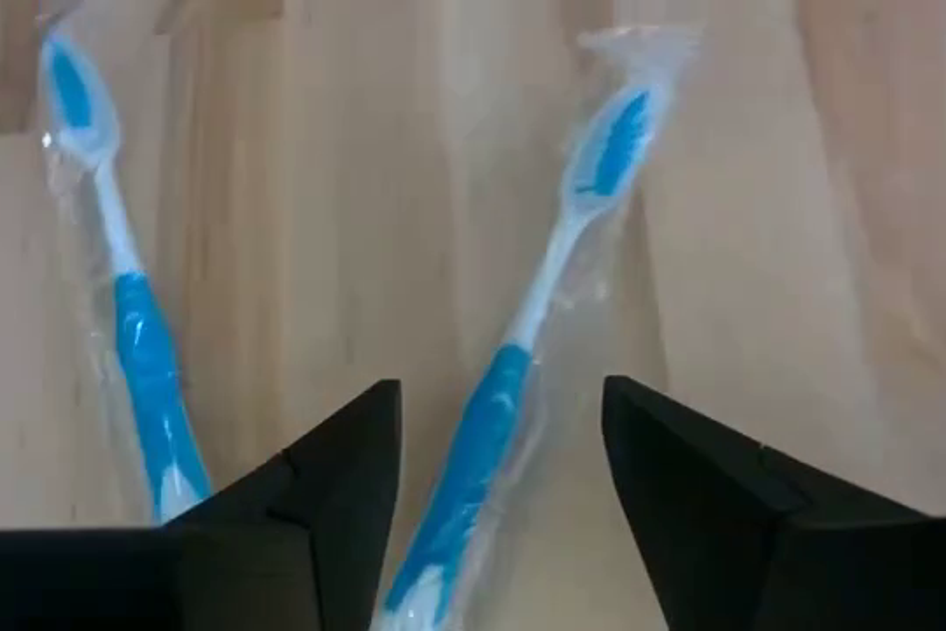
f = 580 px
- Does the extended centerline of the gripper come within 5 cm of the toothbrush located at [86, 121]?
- No
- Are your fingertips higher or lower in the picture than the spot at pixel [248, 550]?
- Higher.
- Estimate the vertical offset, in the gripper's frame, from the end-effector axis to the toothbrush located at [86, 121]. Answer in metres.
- 0.050 m up.
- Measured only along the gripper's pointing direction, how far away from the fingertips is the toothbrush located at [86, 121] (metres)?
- 0.058 m forward.
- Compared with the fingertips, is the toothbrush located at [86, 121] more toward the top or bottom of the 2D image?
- Top.
